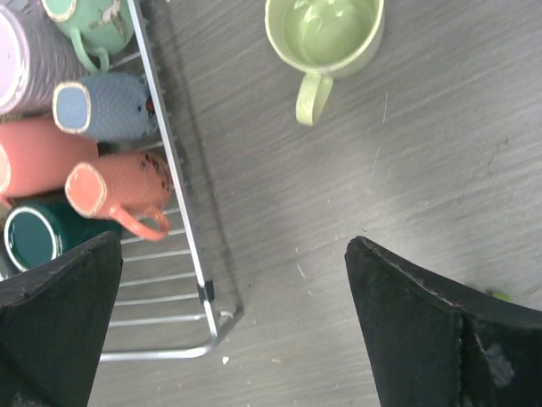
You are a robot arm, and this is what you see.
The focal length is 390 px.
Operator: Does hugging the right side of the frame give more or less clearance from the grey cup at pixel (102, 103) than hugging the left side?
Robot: more
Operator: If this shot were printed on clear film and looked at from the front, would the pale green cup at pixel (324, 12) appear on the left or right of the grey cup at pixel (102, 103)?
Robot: right
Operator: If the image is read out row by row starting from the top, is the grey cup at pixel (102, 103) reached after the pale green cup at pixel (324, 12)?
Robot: yes
